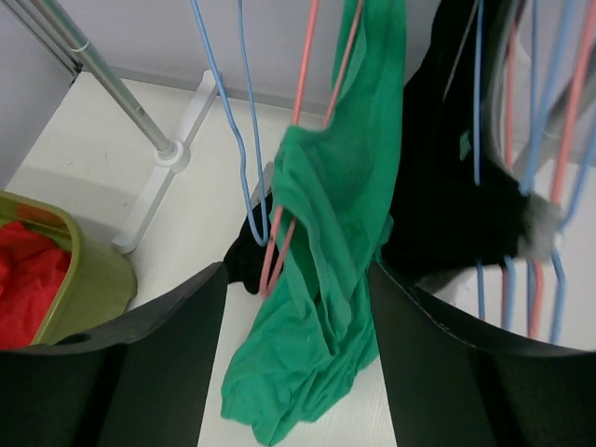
how far do I still have to push forward to be even with the green bin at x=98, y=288
Reply in plain English.
The green bin: 152 millimetres.
Tell me the sideways offset of the green garment at x=309, y=344 relative to the end effector. Reply in plain English.
14 millimetres right, approximately.
how far left-right is the green bin relative to the hand
Reply in plain English.
Estimate: 256 millimetres left.
Distance from the jaw tips to the green garment at x=309, y=344 along the approach axis? Reply in plain English.
92 millimetres or so.
